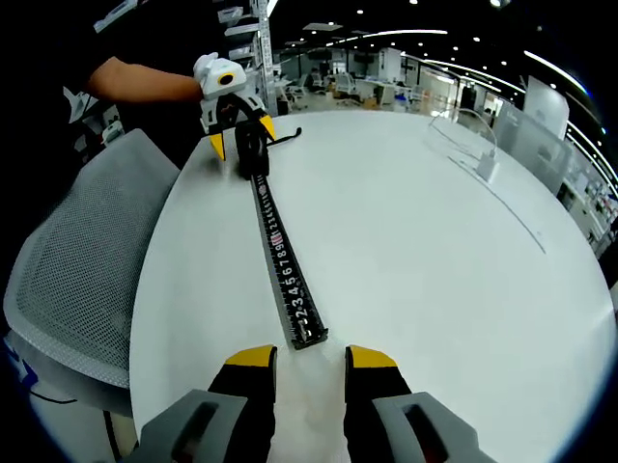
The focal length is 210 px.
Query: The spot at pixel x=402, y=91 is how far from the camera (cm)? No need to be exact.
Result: 319 cm
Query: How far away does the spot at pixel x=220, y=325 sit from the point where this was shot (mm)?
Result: 148 mm
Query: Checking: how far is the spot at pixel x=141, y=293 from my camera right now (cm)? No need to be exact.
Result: 16 cm
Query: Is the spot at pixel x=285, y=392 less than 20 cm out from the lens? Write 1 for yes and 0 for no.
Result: 1
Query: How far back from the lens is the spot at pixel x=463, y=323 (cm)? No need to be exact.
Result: 14 cm
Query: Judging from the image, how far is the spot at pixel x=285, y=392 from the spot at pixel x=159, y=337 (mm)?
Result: 123 mm
